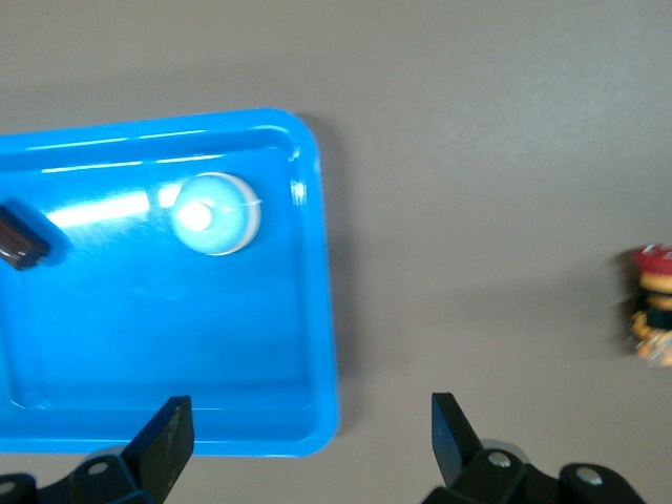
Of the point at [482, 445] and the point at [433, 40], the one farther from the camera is the point at [433, 40].
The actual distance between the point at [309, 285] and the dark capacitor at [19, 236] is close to 0.242 m.
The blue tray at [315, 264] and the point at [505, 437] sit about 0.209 m from each other.
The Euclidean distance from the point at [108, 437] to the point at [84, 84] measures 0.291 m.
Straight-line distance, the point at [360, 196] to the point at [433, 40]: 0.121 m.
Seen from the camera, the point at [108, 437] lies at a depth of 0.338 m.
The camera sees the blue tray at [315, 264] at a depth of 0.289 m.
